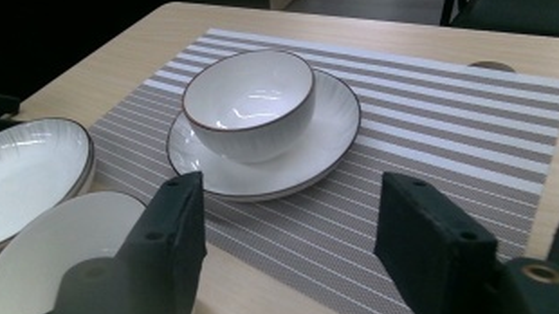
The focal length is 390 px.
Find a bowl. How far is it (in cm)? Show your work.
Location: (247, 96)
Edge pixels: (197, 136), (313, 71)
Size in the image = sqrt((313 - 197)^2 + (136 - 71)^2) = 133 px
True size ≈ 11.2 cm
Depth = focal length * true size / size in the image = 390 * 11.2 / 133 = 32.8 cm
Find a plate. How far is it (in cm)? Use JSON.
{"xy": [237, 181], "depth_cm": 35.1}
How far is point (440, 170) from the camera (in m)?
0.323
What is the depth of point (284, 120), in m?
0.295
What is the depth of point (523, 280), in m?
0.064
